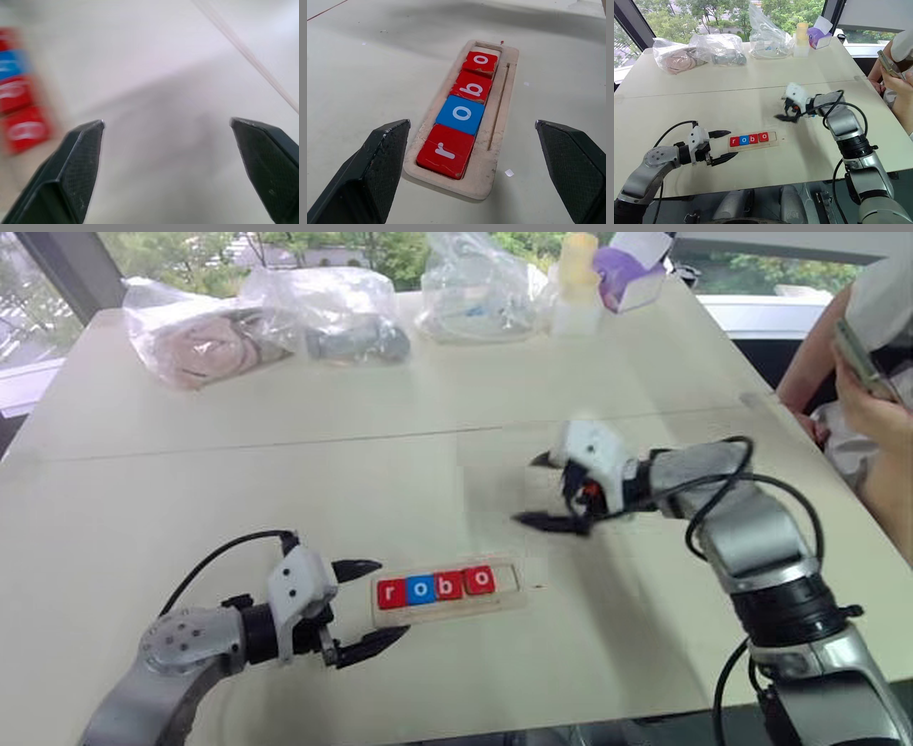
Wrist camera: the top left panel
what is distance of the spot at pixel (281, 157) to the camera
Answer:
approx. 6 cm
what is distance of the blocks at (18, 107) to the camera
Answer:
approx. 15 cm
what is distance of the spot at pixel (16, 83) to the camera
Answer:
approx. 16 cm
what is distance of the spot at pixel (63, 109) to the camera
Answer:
approx. 16 cm
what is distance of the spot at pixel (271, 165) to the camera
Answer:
approx. 7 cm
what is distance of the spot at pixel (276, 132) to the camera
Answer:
approx. 7 cm
